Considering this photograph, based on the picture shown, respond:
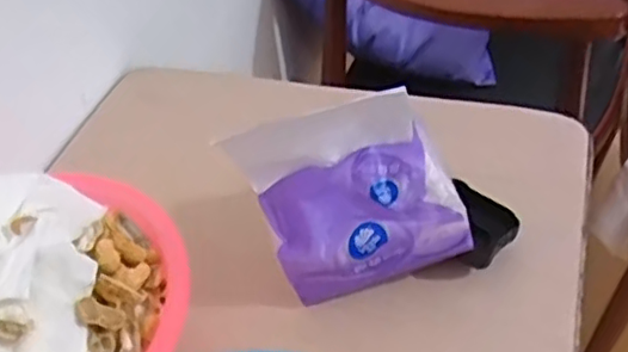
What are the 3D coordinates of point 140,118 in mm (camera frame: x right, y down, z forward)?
(-159, -52, 650)

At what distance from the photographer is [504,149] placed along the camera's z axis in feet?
1.97

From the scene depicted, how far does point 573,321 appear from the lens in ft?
1.50

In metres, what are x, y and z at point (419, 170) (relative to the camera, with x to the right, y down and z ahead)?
(0.069, -0.004, 0.463)

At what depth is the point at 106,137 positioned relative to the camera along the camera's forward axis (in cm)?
64.1

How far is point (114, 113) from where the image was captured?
2.167ft

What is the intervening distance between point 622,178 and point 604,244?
0.10m

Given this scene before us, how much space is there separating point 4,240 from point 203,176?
7.88 inches

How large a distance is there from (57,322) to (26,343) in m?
0.02

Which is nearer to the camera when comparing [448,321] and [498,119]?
[448,321]

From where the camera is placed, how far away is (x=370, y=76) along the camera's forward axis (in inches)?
46.68

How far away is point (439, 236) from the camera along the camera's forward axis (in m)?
0.46

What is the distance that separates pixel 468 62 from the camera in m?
1.18

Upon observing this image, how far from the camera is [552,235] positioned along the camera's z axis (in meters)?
0.51

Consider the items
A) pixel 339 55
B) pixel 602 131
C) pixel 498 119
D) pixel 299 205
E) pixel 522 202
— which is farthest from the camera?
pixel 602 131

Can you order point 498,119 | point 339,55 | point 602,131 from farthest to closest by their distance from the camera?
point 602,131 > point 339,55 > point 498,119

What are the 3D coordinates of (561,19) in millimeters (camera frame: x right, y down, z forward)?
(289, -182, 834)

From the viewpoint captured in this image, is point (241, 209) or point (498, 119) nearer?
point (241, 209)

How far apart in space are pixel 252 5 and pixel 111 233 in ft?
2.25

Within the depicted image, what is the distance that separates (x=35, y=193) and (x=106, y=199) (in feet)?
0.17

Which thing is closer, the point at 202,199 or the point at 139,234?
the point at 139,234

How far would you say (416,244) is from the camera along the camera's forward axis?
0.46 m

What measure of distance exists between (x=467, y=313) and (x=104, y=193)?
0.26 metres
